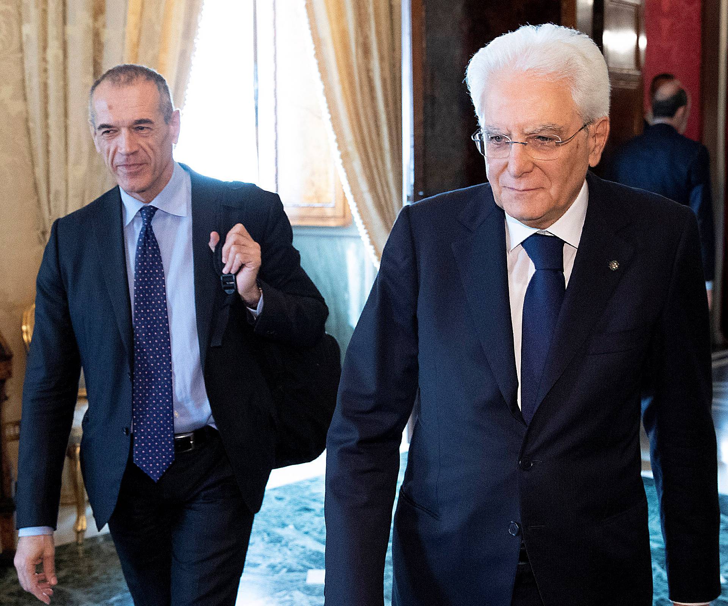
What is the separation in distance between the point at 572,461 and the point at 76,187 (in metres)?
3.42

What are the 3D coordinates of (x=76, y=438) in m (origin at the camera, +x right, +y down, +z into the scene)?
(-1.30, 0.61, 3.73)

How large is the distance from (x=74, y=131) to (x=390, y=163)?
79.3 inches

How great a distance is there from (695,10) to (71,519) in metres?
6.84

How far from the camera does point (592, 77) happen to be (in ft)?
4.03

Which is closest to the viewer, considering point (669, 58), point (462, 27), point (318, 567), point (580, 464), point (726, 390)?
point (580, 464)

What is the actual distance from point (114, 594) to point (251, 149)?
10.7ft

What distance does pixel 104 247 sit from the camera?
1915 millimetres

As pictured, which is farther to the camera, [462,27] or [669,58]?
[669,58]

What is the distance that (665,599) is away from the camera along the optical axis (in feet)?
10.3

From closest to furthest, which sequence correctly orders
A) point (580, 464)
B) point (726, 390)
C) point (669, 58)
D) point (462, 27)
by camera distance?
point (580, 464) < point (462, 27) < point (726, 390) < point (669, 58)

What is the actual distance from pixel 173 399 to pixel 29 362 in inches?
13.7

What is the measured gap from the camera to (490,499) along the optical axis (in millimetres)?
1265

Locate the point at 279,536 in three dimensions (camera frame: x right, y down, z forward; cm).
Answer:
(-38, 106, 375)

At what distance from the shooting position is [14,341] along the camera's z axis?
403 cm

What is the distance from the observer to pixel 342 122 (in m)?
5.17

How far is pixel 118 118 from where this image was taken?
1.91 meters

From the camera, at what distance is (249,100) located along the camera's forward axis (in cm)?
557

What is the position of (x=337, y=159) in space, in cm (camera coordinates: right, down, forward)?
(-17, -90, 518)

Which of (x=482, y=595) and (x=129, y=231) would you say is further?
(x=129, y=231)

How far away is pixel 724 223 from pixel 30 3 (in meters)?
6.45

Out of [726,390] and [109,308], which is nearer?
[109,308]

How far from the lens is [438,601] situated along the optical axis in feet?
4.49
